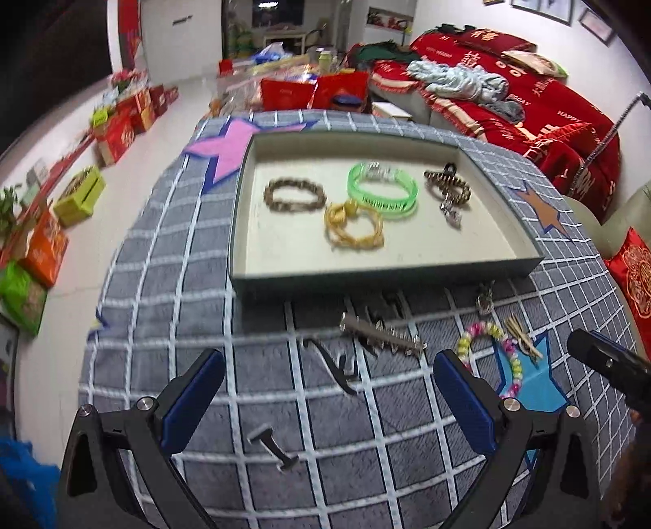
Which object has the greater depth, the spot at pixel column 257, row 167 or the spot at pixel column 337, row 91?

spot at pixel column 337, row 91

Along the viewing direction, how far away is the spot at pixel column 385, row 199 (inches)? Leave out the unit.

8.8

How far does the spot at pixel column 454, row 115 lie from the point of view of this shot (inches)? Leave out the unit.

41.3

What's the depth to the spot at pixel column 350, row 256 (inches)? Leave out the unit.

8.0

